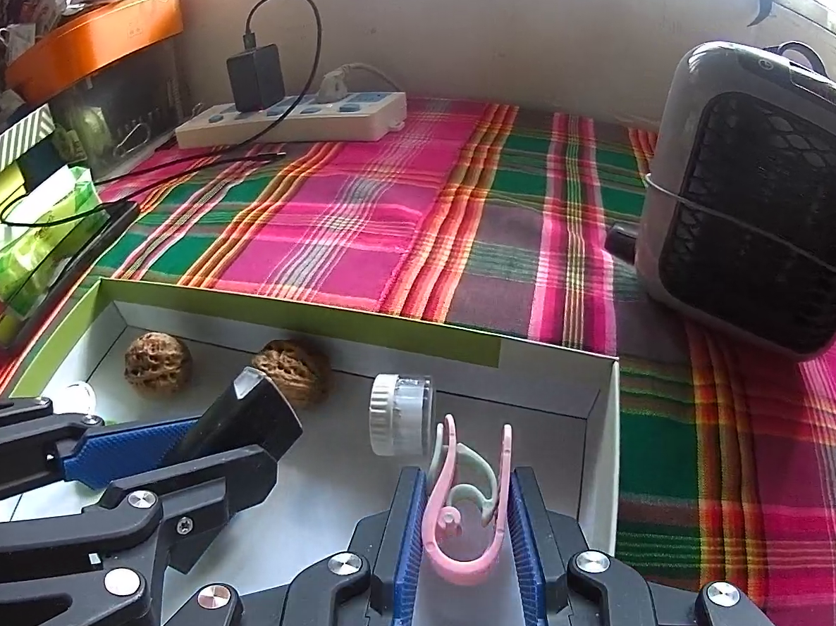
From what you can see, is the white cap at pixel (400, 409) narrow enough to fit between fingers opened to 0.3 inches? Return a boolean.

False

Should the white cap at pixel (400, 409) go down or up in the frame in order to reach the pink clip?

Down.

